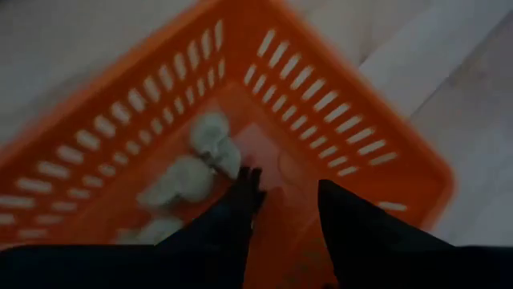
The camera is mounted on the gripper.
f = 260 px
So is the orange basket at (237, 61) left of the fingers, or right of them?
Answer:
I'm going with left.
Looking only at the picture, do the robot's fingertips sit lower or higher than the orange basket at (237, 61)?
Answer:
The robot's fingertips are lower in the picture.
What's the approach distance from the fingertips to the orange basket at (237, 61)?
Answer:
The orange basket at (237, 61) is 35 millimeters ahead.
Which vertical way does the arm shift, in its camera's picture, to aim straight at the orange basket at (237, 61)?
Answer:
Go up to aim at the orange basket at (237, 61).
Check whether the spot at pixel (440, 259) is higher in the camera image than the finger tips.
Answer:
No.
